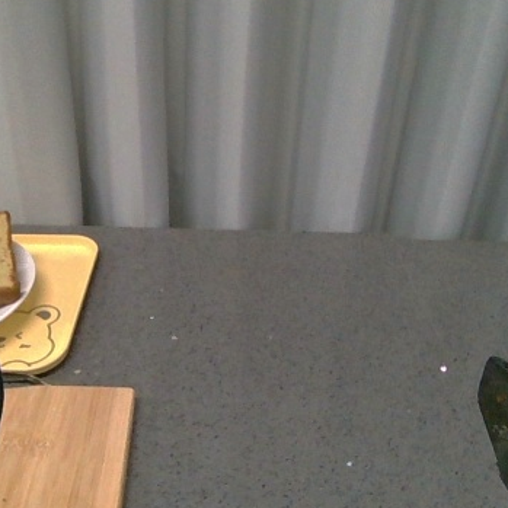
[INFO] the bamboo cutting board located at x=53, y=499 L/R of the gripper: left
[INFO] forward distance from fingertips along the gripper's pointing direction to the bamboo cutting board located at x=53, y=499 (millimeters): 162
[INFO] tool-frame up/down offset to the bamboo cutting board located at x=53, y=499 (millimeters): down by 261
